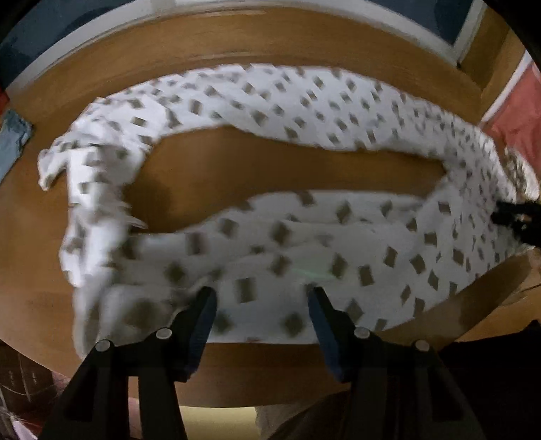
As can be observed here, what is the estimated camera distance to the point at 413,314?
4.81 inches

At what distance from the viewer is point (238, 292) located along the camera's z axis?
12.0 centimetres

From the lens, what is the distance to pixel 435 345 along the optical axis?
123mm

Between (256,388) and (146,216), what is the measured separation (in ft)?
0.487

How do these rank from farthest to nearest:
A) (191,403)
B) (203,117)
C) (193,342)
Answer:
(203,117) > (191,403) > (193,342)

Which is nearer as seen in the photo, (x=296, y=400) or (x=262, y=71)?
(x=296, y=400)

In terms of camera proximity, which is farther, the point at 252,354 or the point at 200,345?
the point at 252,354

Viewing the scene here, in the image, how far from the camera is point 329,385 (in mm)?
111

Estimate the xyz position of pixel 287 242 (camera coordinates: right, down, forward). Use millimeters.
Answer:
(11, 14, 139)

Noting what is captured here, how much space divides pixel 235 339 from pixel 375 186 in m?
0.165

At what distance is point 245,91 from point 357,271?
0.694 ft

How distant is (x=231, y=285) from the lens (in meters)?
0.122

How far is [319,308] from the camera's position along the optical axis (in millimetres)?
95

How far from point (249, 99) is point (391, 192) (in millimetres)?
171

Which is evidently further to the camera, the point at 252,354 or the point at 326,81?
the point at 326,81

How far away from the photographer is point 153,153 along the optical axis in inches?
6.93

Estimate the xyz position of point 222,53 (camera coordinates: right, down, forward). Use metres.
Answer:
(-0.075, -0.272, 0.271)

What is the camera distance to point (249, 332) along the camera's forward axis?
0.113m

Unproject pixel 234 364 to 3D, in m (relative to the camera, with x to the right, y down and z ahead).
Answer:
(-0.023, 0.091, 0.115)

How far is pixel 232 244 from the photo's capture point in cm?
13.6

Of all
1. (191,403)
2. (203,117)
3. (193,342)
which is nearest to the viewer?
(193,342)

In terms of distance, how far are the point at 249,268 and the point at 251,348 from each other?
53 millimetres

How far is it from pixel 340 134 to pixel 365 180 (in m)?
0.055
